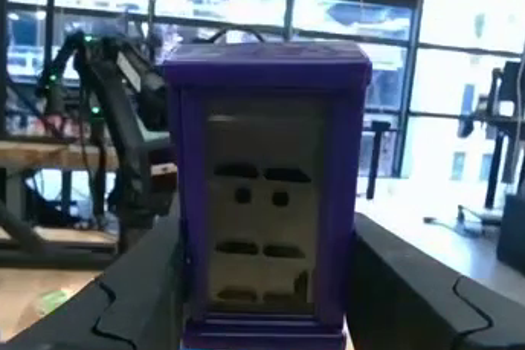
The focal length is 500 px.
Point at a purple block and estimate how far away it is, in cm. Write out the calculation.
Pixel: (263, 185)
Endpoints: (177, 196), (354, 196)
Size in the image = 354 - 177 = 177 px
Actual size ≈ 3.3 cm
Depth = focal length × actual size / size in the image = 500 × 3.3 / 177 = 9.3 cm
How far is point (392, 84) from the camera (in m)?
4.43
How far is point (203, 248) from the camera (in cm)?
9.6
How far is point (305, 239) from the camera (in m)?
0.09
